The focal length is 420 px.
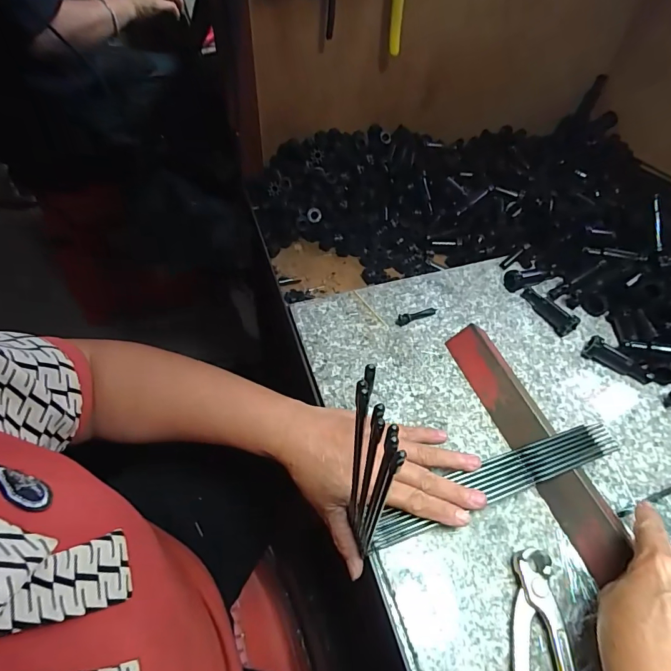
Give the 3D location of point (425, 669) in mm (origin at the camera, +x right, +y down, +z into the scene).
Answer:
(62, 230, 290)

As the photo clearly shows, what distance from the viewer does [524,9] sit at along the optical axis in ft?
1.93

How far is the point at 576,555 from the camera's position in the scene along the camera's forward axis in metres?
0.34

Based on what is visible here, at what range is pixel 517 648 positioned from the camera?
0.977 feet

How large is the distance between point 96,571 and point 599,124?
903 millimetres

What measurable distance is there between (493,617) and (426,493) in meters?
0.10

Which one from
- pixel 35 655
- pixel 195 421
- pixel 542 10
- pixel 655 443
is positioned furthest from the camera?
pixel 542 10

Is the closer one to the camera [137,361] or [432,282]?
[137,361]

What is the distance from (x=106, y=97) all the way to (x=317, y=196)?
679 millimetres

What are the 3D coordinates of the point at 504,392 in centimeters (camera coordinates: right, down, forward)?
(16.1, 5.4, 40.1)

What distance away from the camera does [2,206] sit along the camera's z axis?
6.065ft

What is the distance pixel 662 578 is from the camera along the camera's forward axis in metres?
0.25

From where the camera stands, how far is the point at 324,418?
0.36 meters

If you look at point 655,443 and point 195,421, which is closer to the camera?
point 195,421

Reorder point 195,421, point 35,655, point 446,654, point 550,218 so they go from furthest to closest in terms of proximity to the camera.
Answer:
point 550,218
point 195,421
point 446,654
point 35,655

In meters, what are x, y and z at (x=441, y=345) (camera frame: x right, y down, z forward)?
(0.113, 0.011, 0.452)

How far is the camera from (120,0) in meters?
0.92

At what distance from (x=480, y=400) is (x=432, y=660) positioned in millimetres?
217

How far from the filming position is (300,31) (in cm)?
49.5

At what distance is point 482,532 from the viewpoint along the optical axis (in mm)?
344

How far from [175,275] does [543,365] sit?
4.331 feet

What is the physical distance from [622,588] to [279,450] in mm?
248

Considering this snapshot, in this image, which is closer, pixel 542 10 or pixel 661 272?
pixel 661 272
